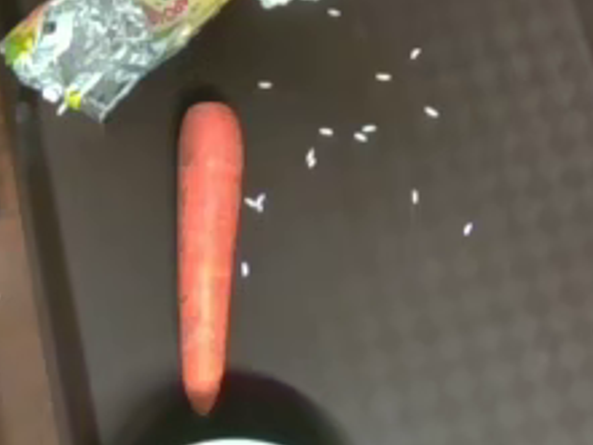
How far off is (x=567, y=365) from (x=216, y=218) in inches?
6.79

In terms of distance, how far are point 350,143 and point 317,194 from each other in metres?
0.03

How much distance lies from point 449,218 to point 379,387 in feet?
0.28

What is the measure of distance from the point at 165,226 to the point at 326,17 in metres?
0.13

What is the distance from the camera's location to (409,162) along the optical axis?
1.372 feet

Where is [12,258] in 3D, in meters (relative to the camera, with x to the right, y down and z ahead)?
(-0.132, 0.016, 0.397)

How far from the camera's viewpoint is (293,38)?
0.43 metres

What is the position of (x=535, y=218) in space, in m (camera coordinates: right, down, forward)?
(0.112, -0.003, 0.416)

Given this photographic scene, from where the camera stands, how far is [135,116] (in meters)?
0.41

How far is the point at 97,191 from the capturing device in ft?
1.33

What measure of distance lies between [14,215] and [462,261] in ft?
0.69

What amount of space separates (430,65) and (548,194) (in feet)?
0.28

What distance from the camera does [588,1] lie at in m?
0.44

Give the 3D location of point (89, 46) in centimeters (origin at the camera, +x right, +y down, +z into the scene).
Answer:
(-9.7, -8.2, 40.0)

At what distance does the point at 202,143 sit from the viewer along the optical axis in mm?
385

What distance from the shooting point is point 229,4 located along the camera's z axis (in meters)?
0.43

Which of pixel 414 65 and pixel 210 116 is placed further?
pixel 414 65

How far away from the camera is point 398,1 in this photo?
435 mm

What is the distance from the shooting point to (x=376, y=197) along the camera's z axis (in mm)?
413
